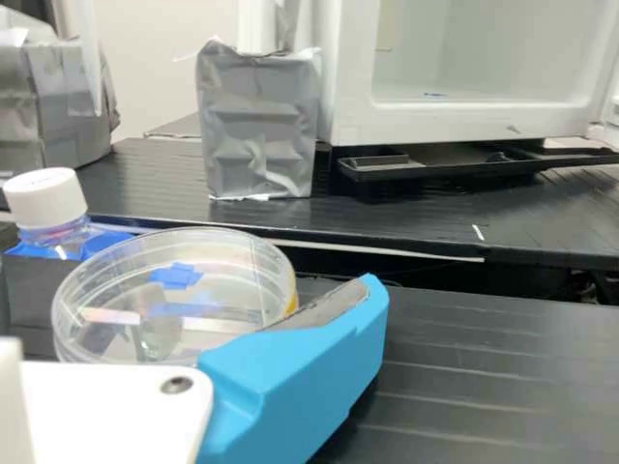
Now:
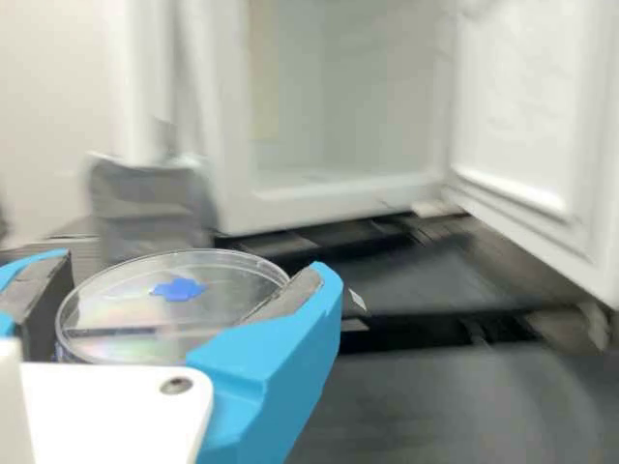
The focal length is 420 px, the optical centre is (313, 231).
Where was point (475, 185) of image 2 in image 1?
out of view
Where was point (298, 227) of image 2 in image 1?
[408, 147]
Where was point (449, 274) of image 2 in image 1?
[592, 219]
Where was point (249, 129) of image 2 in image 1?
[375, 20]
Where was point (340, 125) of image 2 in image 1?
[465, 35]
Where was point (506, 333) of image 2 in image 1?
out of view
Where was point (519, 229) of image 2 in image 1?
out of view
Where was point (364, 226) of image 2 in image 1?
[485, 154]
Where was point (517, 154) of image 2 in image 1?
out of view
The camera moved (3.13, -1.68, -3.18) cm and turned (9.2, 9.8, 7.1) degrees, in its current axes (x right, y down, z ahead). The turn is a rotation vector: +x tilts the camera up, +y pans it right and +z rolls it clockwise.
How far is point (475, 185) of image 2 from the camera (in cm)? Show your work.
Match in image 1: out of view, so can't triangulate
Estimated depth ≈ 47.1 cm
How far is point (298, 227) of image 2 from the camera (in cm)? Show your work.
Match in image 1: (408, 147)
Lens distortion: small
Without the rotation = (408, 147) rotated by (-9.2, -9.8, -7.1) degrees = (327, 210)
Shift in x = 327 − 298 = 29 px
Pixels from centre = 327 − 313 = 14 px
Depth = (focal length × move right − pixels from centre × move ahead) ÷ shift = (420 × 3.13 − 14 × (-3.18)) ÷ 29 = (1314.6 − (-44.52)) ÷ 29 = 1359.12 ÷ 29 = 46.9 cm
